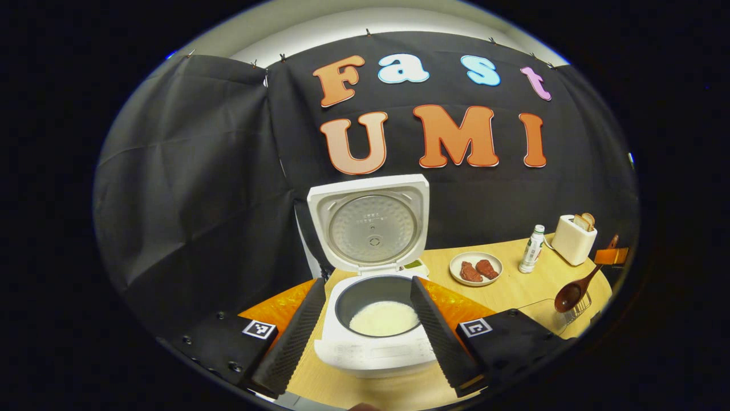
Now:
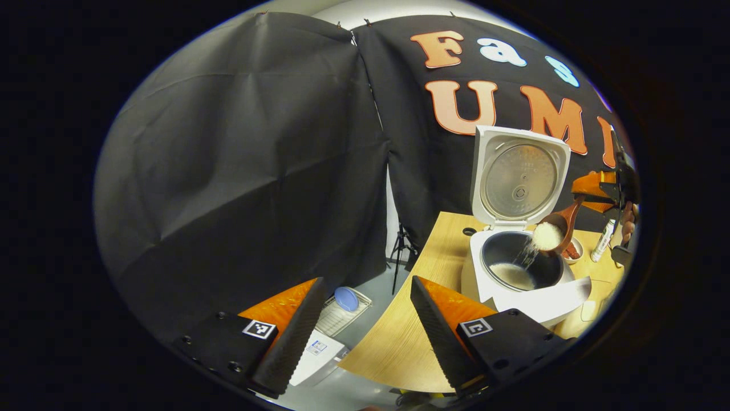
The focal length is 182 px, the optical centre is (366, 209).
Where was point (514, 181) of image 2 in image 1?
[362, 233]
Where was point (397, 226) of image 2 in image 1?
[318, 266]
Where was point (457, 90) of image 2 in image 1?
[349, 128]
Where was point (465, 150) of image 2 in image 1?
hidden
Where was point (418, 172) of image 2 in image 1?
hidden
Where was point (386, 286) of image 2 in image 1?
hidden
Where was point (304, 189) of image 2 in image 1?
[211, 246]
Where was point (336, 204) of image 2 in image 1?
[244, 255]
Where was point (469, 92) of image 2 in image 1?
[359, 128]
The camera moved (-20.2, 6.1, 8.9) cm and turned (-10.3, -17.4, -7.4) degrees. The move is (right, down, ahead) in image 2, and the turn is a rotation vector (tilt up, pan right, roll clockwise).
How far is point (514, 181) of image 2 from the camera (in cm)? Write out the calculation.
In image 1: (362, 233)
Lens distortion: too large to triangulate
Depth by eye ≈ 28.1 cm
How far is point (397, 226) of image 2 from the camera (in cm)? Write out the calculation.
In image 1: (318, 266)
Lens distortion: too large to triangulate
Depth by eye ≈ 118.5 cm
